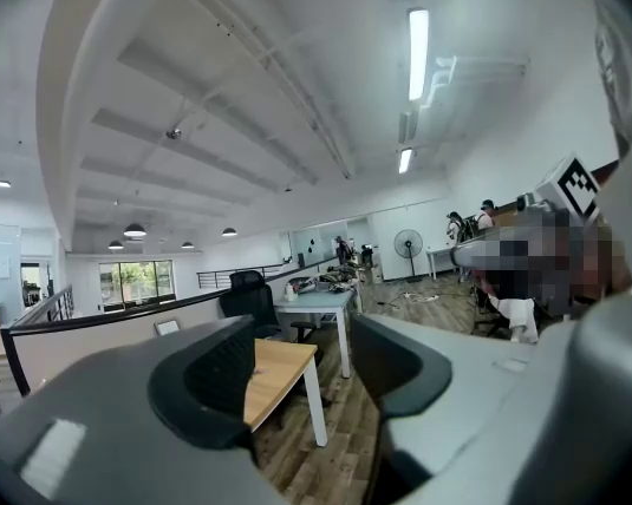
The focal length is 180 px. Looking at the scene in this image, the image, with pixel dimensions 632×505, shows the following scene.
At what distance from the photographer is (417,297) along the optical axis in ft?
11.28

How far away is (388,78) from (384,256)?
4479 millimetres

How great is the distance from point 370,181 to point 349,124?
2.54 metres

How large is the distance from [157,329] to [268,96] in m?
3.16

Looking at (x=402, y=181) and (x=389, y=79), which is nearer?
(x=389, y=79)

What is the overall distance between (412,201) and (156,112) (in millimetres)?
6382

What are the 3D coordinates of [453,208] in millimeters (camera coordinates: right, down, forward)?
(4018, -1191, 4402)

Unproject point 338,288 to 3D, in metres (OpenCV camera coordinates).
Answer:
(0.255, 0.412, 2.018)

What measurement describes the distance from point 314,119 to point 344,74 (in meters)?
0.84

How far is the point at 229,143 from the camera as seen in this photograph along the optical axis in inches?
122.51

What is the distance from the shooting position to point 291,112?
8.267 feet

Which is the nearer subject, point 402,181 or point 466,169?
point 466,169

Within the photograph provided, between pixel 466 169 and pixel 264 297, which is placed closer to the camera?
pixel 264 297

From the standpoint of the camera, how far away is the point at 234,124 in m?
2.35

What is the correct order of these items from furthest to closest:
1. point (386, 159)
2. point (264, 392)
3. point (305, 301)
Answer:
point (386, 159)
point (305, 301)
point (264, 392)

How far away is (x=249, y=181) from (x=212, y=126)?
222.4 centimetres

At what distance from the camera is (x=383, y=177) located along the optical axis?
5100 millimetres

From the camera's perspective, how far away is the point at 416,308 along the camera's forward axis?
9.641 feet

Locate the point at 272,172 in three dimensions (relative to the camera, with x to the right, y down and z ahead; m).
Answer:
(-1.285, -2.348, 4.810)

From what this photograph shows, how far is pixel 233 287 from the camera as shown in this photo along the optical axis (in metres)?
1.36

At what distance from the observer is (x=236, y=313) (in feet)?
4.36

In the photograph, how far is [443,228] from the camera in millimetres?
4568

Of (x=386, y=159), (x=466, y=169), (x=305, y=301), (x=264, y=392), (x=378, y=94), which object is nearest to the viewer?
(x=264, y=392)
